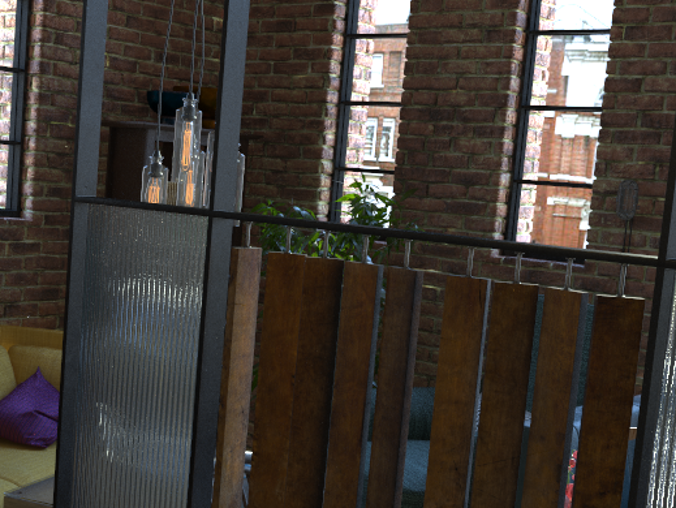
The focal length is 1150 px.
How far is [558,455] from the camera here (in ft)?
4.95

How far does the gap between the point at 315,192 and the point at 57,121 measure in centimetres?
125

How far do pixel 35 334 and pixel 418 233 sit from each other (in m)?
3.48

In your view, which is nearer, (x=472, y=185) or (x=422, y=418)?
(x=422, y=418)

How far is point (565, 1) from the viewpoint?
4.89 metres

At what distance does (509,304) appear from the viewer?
1.55 metres

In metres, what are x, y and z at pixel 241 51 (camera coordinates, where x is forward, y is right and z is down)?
(1.85, -0.16, -0.32)

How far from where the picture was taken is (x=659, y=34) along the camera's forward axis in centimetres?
452

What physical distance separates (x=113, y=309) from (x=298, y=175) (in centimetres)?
352

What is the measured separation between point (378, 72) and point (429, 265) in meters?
0.97

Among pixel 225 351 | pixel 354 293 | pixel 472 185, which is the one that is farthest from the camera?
pixel 472 185

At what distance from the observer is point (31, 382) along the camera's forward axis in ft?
14.9

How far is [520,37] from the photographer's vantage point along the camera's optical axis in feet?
16.1

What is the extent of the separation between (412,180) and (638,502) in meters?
3.76

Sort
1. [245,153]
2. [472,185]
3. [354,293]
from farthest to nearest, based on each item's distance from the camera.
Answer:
[245,153]
[472,185]
[354,293]

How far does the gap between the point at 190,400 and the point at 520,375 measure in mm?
607

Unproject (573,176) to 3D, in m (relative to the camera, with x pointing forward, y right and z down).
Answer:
(4.87, 0.97, -0.32)

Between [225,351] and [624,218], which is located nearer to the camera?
[225,351]

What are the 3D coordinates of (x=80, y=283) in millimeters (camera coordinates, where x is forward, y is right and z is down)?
(2054, -468, 53)

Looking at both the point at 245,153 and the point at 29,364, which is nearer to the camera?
the point at 29,364

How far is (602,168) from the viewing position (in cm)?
465

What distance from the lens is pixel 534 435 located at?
154 centimetres

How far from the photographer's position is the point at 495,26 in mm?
4915
